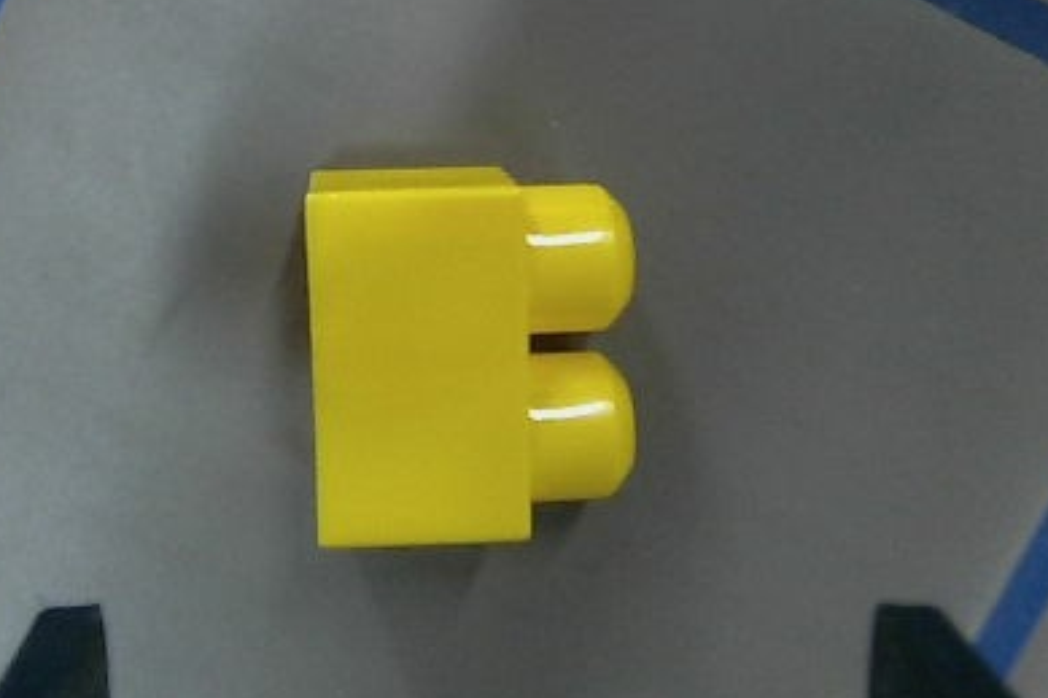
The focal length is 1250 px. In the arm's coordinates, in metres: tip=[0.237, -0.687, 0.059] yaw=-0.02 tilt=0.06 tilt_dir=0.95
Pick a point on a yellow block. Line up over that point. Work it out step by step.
Yellow block: pixel (451, 427)
Going straight down, the gripper lands at: (464, 496)
Gap right in the image ~ -0.002 m
Gap up in the image ~ 0.012 m
Image right, in the arm's axes = (cos(yaw), sin(yaw)) = (cos(-0.02), sin(-0.02)) = (1.000, -0.020)
Image up, in the arm's axes = (-sin(yaw), cos(yaw)) = (0.020, 1.000)
Move = gap right * image right + gap up * image up = -0.002 * (1.000, -0.020) + 0.012 * (0.020, 1.000) = (-0.002, 0.012) m
Target = tip + move = (0.237, -0.687) + (-0.002, 0.012) = (0.235, -0.675) m
Distance to move = sqrt((-0.002)**2 + 0.012**2) = 0.012 m
Lined up to begin with (within 0.02 m)? 0.012 < 0.02, so yes
